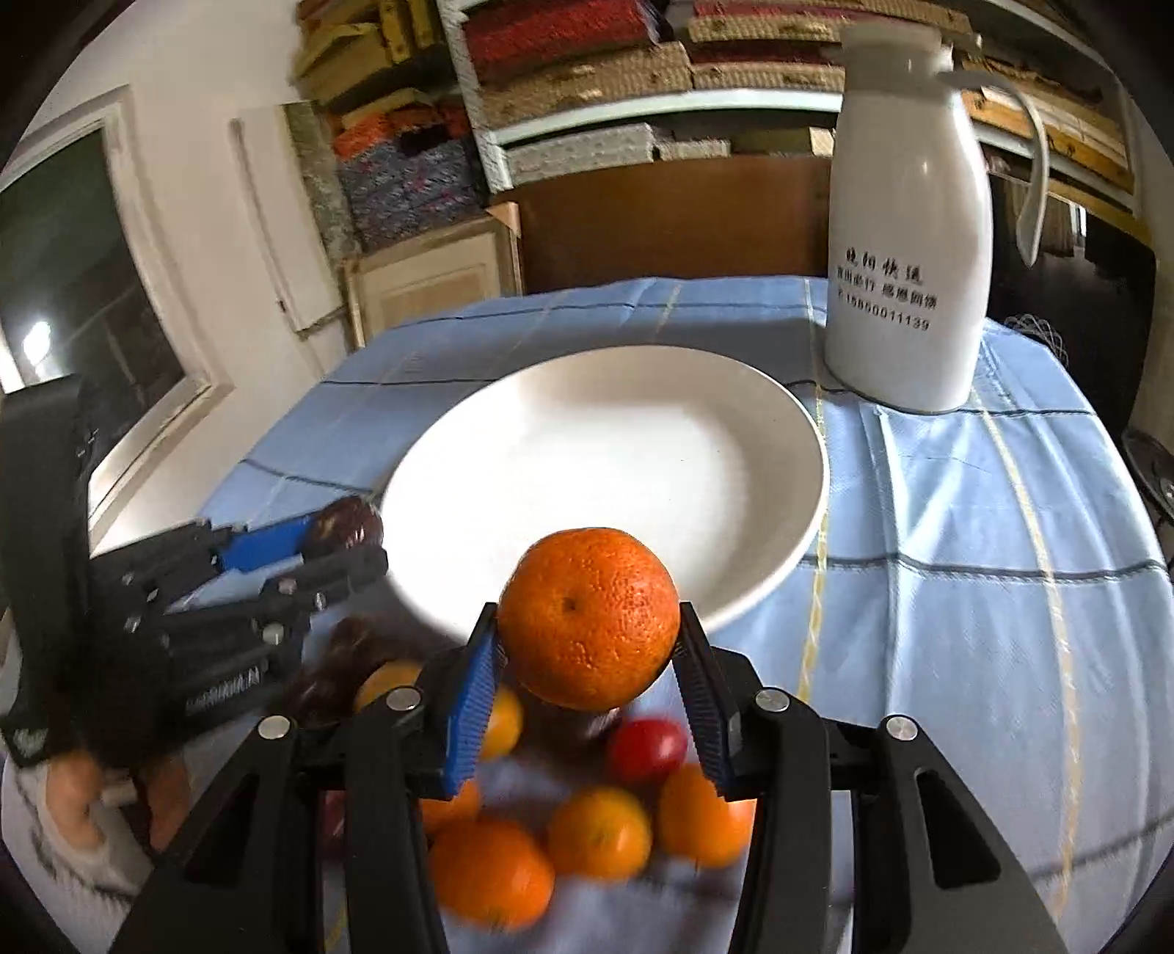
(1) Is the left half of the image free of the white thermos jug?
Solution: yes
(2) To keep the white thermos jug from colliding with the orange at 588,610, which sideways direction in the image should it not be moved, left or right?
Solution: left
(3) By the rule that equal-sized things look smaller with distance, which of two equal-sized objects at these positions would seem largest, the white thermos jug or the orange at 588,610?
Solution: the orange
(4) Measuring in pixels up from the bottom edge of the photo, is the orange at 588,610 at a lesser height than the white thermos jug?
Solution: yes
(5) If y coordinates were measured upward from the bottom edge of the photo, which of the white thermos jug or the orange at 588,610 would have the smaller y?
Solution: the orange
